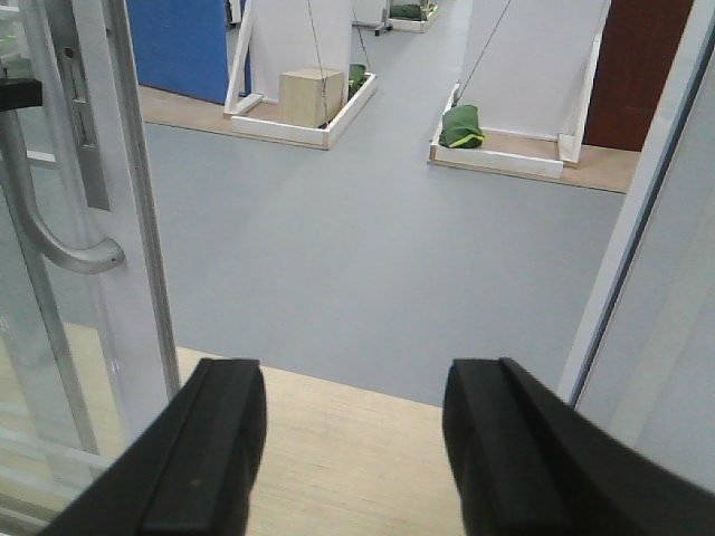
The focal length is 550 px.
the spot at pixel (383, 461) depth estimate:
1.2 m
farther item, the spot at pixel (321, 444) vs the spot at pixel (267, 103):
the spot at pixel (267, 103)
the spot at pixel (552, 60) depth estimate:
2.8 m
